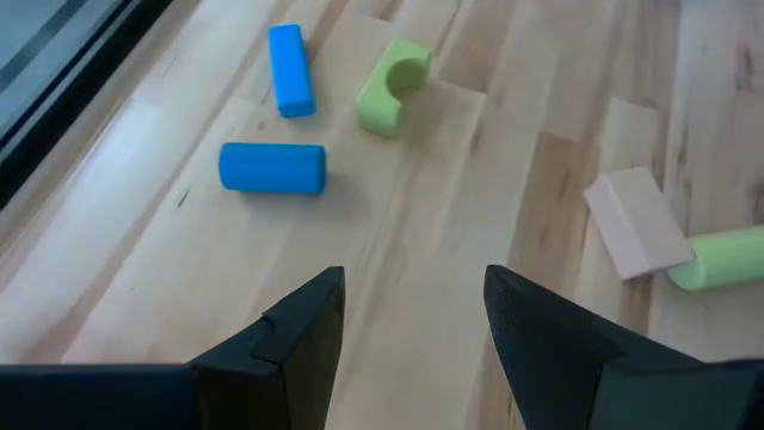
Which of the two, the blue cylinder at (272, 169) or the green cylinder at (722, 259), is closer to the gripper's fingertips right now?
blue cylinder

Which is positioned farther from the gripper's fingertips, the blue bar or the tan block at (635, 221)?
blue bar

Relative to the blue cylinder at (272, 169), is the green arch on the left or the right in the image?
right

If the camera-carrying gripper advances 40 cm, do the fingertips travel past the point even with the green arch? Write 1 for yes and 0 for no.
1

